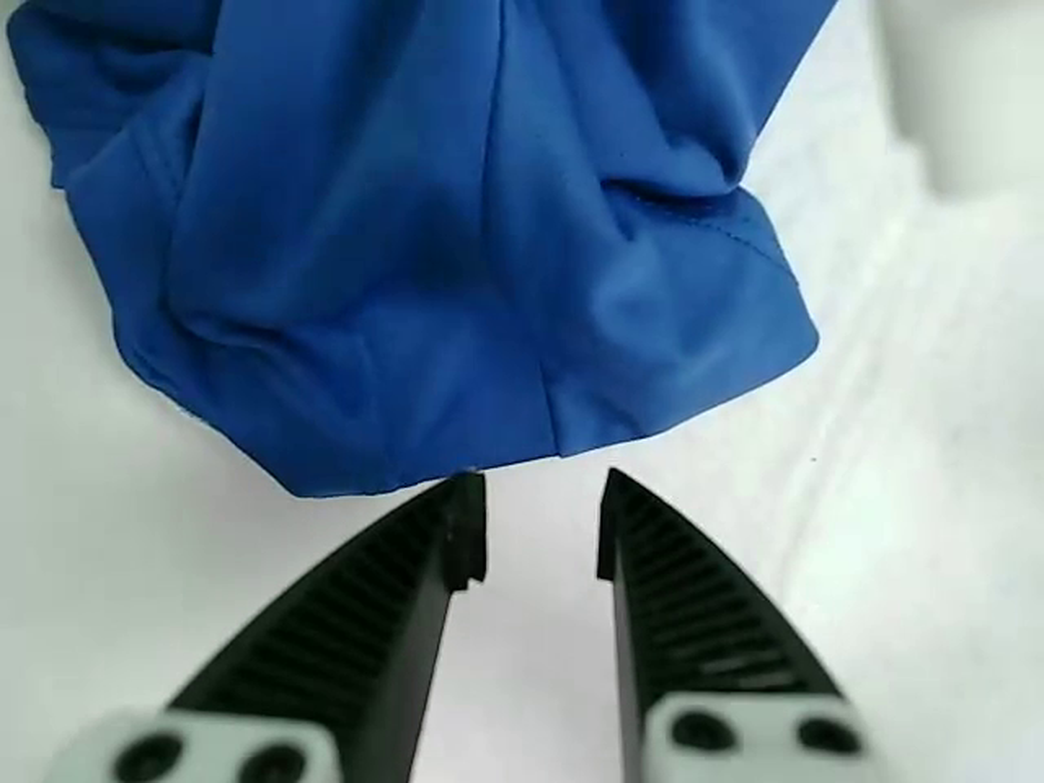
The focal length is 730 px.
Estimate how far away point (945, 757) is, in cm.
22.0
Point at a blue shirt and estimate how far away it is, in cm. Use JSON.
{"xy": [442, 227], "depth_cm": 13.7}
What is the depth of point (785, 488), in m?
0.20
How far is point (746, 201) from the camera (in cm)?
16.4
